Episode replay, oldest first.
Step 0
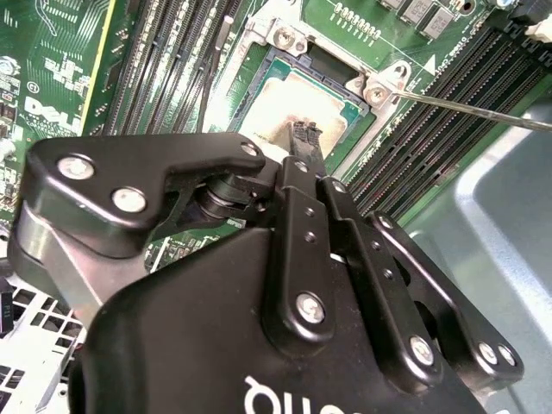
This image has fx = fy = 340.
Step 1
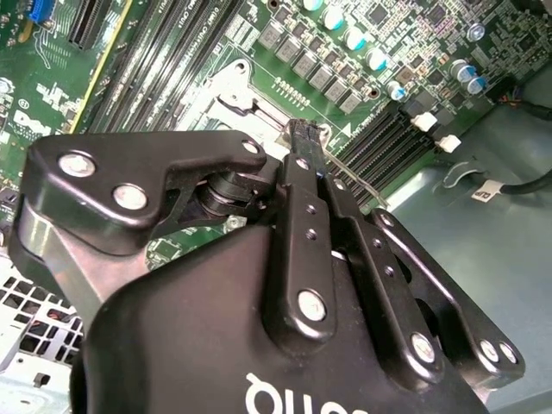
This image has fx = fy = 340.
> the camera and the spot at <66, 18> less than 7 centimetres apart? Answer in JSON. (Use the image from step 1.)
{"estimate": false}
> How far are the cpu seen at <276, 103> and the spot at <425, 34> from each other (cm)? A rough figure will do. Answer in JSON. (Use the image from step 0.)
{"estimate_cm": 7}
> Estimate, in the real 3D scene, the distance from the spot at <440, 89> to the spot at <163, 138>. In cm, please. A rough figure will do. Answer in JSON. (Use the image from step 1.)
{"estimate_cm": 15}
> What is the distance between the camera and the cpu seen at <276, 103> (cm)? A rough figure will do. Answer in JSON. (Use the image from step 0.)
{"estimate_cm": 15}
